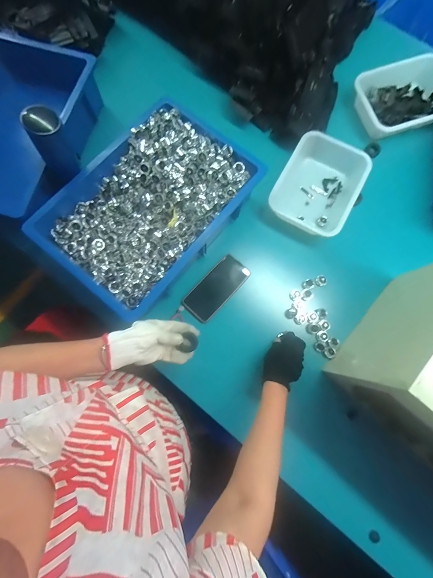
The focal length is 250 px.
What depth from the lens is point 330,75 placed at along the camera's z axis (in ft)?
2.23

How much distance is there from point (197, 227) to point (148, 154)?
20.3cm

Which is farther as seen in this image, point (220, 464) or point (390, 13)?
point (390, 13)

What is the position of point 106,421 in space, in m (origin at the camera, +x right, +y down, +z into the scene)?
(-0.123, 0.148, 0.285)

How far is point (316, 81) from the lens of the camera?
654 mm

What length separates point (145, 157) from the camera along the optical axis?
1.937 ft

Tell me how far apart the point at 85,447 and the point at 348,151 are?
2.629 feet

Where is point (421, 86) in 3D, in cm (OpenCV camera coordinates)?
(61.2, -60.5, 76.2)

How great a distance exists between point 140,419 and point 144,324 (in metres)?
0.15

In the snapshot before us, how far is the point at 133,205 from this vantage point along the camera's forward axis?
621 millimetres

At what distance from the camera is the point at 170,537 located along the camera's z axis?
0.23 meters

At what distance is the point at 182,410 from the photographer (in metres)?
0.60

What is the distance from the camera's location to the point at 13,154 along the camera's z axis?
26.95 inches

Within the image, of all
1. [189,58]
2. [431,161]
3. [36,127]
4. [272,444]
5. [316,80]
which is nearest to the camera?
[272,444]

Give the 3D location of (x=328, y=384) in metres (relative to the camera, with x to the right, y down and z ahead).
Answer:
(0.255, 0.217, 0.582)

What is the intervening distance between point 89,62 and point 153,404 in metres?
0.84

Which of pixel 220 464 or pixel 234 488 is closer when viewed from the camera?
pixel 234 488

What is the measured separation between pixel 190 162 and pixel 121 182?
6.92 inches

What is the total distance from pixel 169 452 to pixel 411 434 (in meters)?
0.49

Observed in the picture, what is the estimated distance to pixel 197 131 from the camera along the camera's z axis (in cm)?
62.7

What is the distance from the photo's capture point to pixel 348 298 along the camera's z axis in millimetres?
745

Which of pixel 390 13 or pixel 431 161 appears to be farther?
pixel 390 13

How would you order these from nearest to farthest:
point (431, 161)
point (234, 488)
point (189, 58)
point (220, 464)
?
point (234, 488) → point (220, 464) → point (431, 161) → point (189, 58)
